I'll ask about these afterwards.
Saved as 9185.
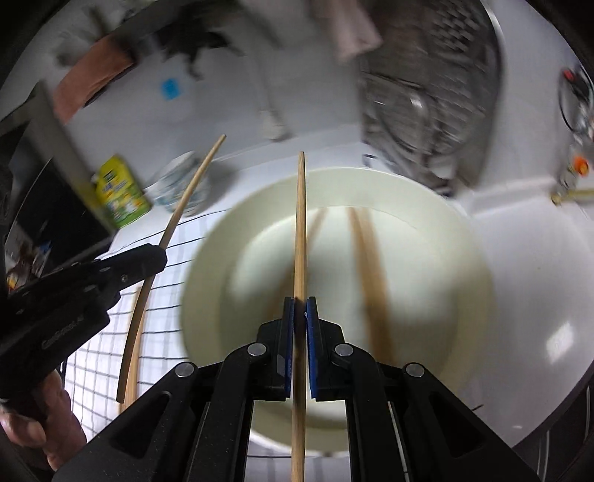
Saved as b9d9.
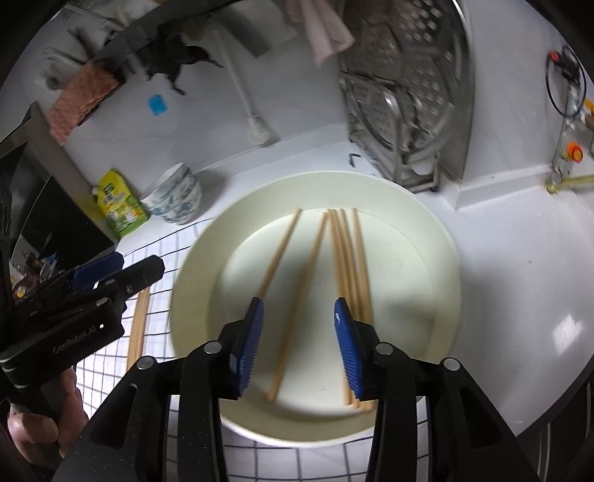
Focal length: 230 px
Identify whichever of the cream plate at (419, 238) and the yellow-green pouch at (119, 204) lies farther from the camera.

The yellow-green pouch.

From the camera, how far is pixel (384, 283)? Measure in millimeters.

226 millimetres.

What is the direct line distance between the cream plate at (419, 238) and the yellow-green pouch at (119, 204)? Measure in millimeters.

656 millimetres.

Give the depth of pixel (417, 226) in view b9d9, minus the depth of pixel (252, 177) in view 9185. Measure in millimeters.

-224 millimetres.

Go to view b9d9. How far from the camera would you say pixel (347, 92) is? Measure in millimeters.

347 millimetres.

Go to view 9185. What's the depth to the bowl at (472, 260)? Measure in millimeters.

168 millimetres.

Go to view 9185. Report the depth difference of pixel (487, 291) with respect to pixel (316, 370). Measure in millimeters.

66 millimetres.

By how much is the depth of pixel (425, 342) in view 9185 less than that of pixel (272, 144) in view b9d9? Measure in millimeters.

273 millimetres.

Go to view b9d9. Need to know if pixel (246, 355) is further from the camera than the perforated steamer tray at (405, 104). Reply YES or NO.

NO.

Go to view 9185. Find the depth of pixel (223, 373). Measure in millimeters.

63 millimetres.

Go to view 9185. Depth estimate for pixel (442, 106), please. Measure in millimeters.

183 millimetres.

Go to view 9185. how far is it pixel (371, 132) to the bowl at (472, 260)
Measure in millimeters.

366 millimetres.

